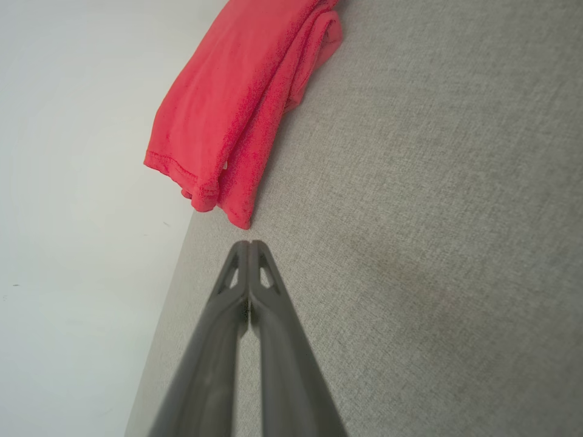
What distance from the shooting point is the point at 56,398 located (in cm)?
60.6

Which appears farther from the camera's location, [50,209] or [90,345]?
[90,345]

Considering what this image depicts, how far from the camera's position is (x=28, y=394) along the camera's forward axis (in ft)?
1.88

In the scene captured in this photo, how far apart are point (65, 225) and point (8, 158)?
0.442ft

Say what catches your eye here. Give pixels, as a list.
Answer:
- folded red cloth (236, 103)

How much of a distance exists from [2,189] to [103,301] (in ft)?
0.90

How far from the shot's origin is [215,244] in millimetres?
323

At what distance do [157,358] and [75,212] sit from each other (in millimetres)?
293

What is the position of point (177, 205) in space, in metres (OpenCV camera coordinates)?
(-0.216, -0.025, 0.553)

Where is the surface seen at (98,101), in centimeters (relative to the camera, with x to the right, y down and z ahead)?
(-29.8, -18.2, 43.1)

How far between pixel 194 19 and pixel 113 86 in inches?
6.41

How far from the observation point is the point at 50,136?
42.1 cm

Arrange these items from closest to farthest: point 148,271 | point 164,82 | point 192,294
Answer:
point 192,294, point 164,82, point 148,271

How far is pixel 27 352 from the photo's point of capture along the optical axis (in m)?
0.54

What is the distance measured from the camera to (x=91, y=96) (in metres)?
0.42

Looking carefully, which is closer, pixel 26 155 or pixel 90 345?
pixel 26 155

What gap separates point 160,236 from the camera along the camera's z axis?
56.4 centimetres

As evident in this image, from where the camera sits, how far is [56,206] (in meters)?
0.46
